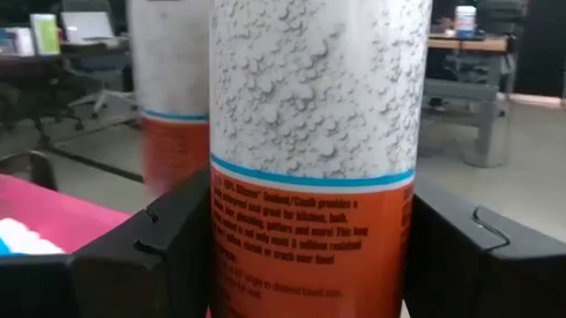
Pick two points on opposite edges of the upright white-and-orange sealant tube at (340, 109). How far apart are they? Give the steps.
Real size ≈ 4.3 cm
Opposite edges: (209, 109), (419, 109)
Apparent size = 419 - 209 = 210 px
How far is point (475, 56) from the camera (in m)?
2.639
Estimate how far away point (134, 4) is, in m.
0.117
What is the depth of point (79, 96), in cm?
358.6
